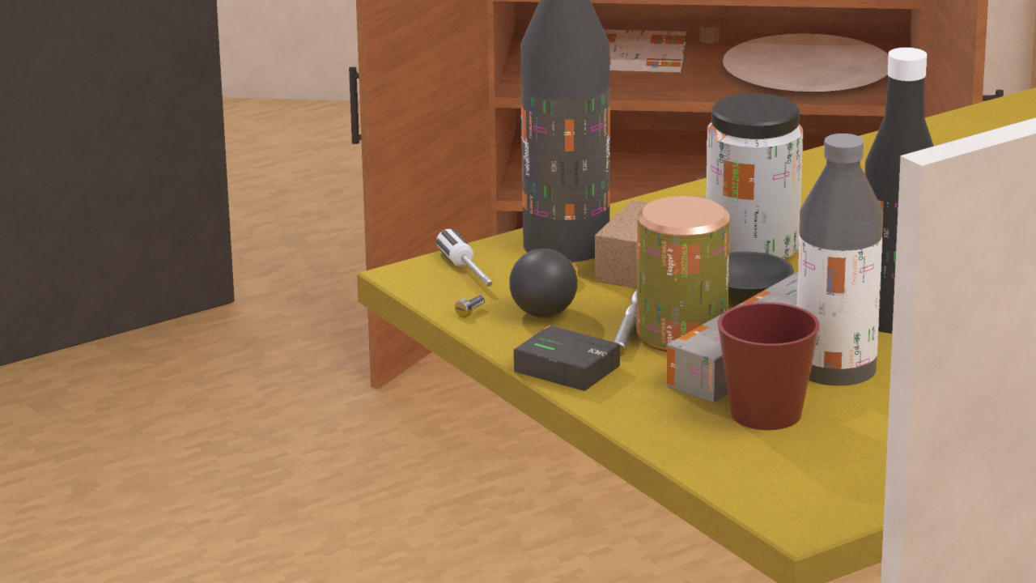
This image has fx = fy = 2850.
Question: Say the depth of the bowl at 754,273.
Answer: Approximately 2.42 metres

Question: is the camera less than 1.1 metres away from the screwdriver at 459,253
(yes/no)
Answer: No

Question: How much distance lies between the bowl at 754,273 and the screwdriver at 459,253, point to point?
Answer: Approximately 0.25 metres

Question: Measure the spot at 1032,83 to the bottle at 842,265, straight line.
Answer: Approximately 2.92 metres

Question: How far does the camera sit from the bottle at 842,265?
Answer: Approximately 2.19 metres

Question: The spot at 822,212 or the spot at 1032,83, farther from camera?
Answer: The spot at 1032,83

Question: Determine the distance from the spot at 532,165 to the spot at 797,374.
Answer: Approximately 0.39 metres

